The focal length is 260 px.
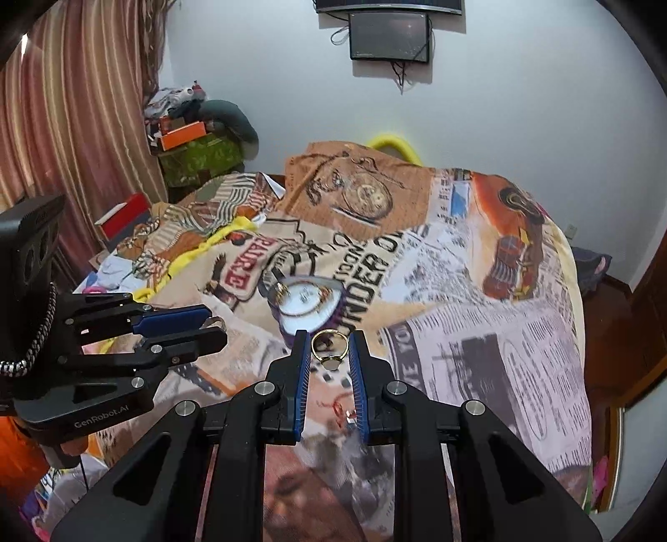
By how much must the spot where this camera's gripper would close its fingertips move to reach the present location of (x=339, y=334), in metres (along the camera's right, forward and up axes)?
(0.016, 0.179, -0.035)

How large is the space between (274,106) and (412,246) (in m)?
1.43

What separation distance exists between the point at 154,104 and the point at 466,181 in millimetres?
2005

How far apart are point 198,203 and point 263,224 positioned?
0.62 meters

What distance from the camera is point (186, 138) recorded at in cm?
118.3

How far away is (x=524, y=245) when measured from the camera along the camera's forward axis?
43.6 cm

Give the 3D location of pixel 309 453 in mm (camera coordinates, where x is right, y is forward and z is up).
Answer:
(-12, 166, -139)

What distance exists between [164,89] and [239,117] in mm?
852

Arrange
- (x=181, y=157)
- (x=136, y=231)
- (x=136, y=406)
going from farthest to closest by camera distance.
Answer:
1. (x=181, y=157)
2. (x=136, y=231)
3. (x=136, y=406)

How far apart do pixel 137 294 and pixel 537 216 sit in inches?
41.47

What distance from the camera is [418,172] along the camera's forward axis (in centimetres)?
70.1

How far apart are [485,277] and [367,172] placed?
40.2cm

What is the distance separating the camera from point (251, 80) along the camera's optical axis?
1.25 meters

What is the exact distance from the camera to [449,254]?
0.41 metres

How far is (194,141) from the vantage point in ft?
4.02

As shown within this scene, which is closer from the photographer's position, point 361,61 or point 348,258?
point 348,258

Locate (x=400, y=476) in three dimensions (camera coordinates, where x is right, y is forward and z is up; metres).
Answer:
(0.019, 0.047, -0.049)

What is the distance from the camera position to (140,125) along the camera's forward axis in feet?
3.91

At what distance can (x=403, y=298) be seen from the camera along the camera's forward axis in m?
0.33

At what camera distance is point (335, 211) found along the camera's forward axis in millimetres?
569

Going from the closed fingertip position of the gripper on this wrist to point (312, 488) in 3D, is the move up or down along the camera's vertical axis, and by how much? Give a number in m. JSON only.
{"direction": "down", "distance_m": 0.117}

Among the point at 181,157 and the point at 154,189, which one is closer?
the point at 181,157

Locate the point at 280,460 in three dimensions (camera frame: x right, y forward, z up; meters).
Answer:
(-0.034, 0.159, -0.142)

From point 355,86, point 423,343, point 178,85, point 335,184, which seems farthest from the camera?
point 178,85

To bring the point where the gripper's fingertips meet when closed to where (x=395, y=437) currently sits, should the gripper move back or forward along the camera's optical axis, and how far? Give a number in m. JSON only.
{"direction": "back", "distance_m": 0.066}

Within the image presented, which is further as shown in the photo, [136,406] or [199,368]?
[199,368]

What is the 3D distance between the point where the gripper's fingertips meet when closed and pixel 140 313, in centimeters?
12.8
